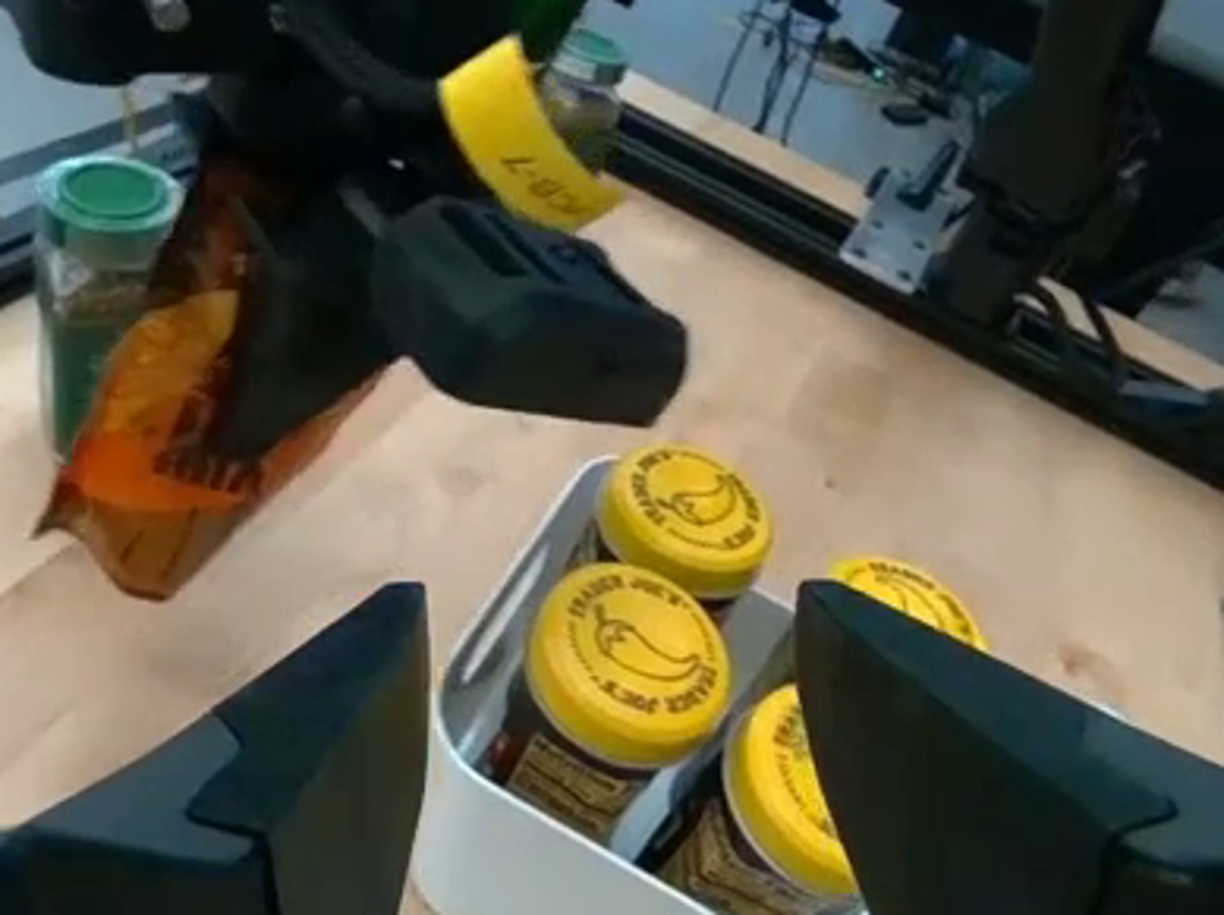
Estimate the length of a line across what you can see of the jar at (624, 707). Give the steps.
Physical size: about 4.2 cm
Edges: (526, 658), (698, 744)
Size in the image = sqrt((698 - 526)^2 + (744 - 658)^2) = 192 px
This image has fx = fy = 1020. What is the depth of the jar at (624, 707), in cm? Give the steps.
Distance from the camera = focal length * physical size / size in the image = 1020 * 4.2 / 192 = 22.3 cm
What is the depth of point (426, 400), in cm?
45.5
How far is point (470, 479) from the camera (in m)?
0.427
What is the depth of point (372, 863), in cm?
8.3
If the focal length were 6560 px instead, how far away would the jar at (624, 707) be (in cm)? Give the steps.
Distance from the camera = focal length * physical size / size in the image = 6560 * 4.2 / 192 = 143.5 cm
